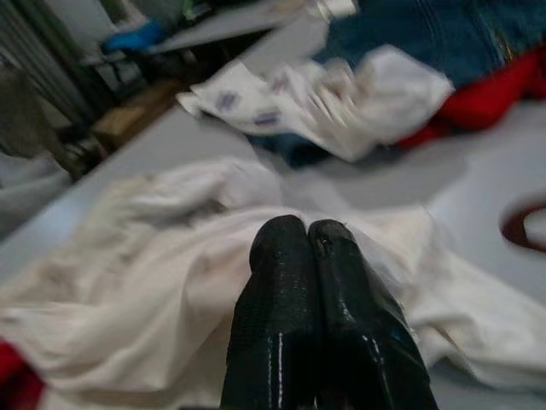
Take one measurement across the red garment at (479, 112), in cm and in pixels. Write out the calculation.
Real size: about 4.6 cm
Edge pixels: (466, 87), (487, 127)
Size in the image = sqrt((487 - 466)^2 + (127 - 87)^2) = 45 px
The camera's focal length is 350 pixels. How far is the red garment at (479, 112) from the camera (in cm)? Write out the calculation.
Depth = focal length * real size / size in the image = 350 * 4.6 / 45 = 35.8 cm
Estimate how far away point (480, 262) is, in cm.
24.2
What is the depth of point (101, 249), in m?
0.267
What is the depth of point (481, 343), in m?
0.186
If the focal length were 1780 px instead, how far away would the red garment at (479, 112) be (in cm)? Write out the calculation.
Depth = focal length * real size / size in the image = 1780 * 4.6 / 45 = 182.0 cm
